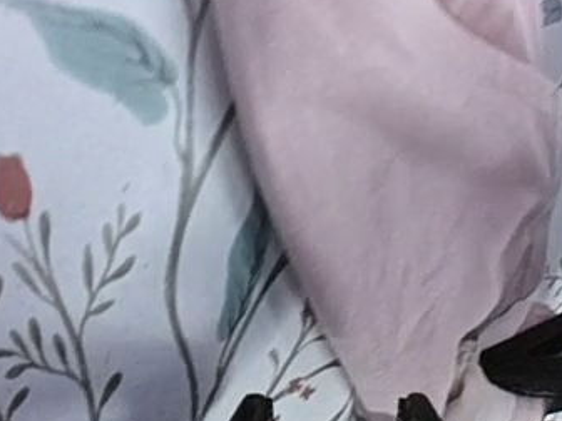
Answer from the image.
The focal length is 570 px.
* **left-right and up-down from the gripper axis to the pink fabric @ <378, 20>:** Right by 0.7 cm, up by 6.2 cm
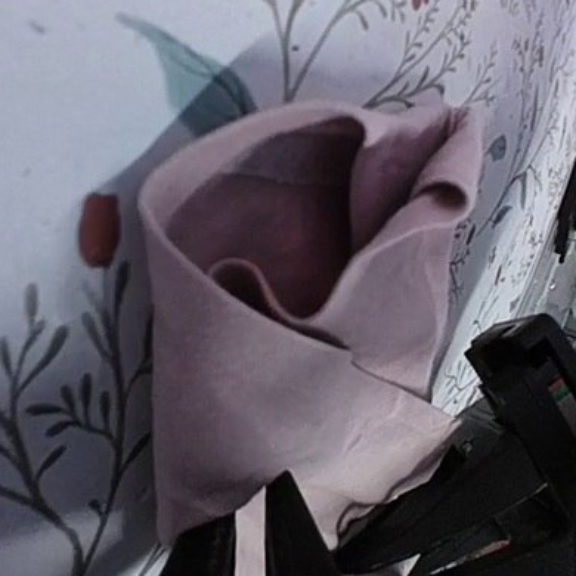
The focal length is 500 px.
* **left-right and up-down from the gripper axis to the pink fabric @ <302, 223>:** Right by 0.9 cm, up by 5.1 cm
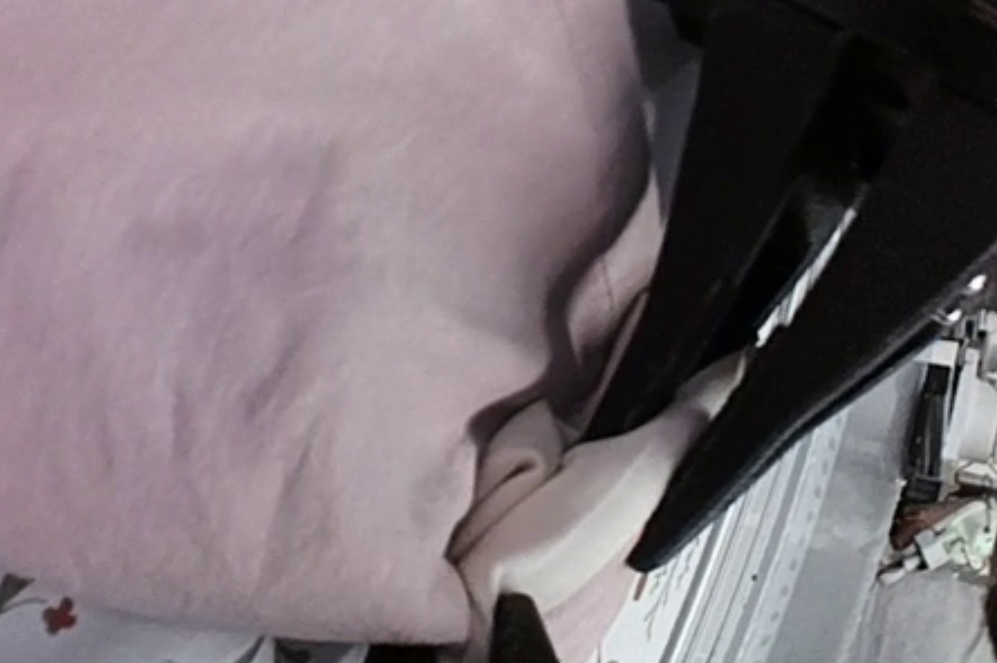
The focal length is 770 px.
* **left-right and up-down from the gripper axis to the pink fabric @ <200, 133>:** Left by 2.5 cm, up by 6.7 cm
